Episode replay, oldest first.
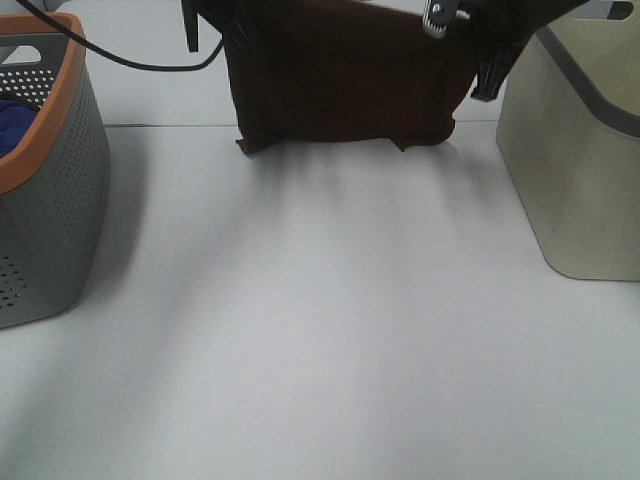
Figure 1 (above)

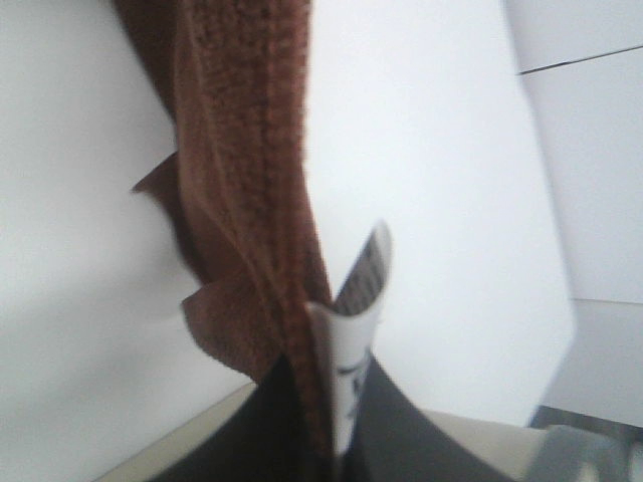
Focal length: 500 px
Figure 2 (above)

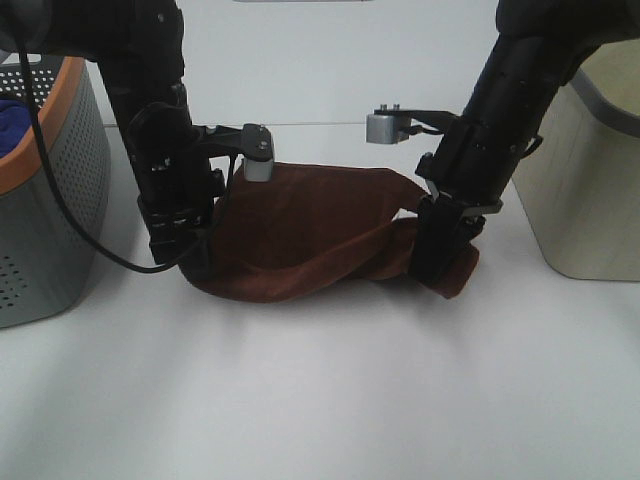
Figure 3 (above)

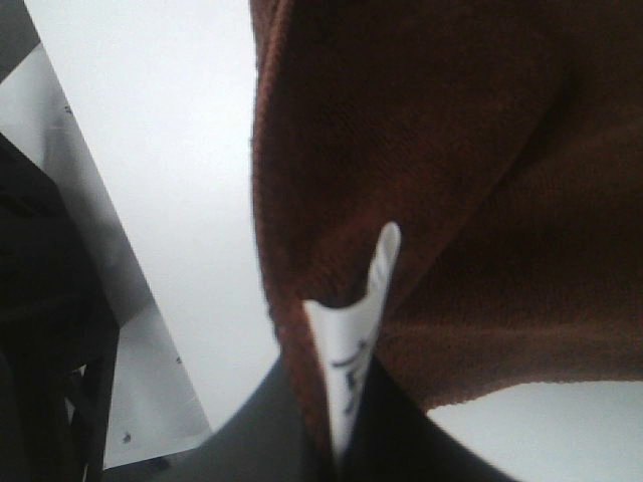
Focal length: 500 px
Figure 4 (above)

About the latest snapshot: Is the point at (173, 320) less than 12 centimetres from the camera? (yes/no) no
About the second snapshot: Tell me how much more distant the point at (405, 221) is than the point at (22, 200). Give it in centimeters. 22.8 centimetres more distance.
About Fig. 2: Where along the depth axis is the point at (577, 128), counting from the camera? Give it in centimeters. It's roughly 55.3 centimetres from the lens.
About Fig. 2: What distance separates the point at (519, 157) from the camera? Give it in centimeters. About 57.6 centimetres.
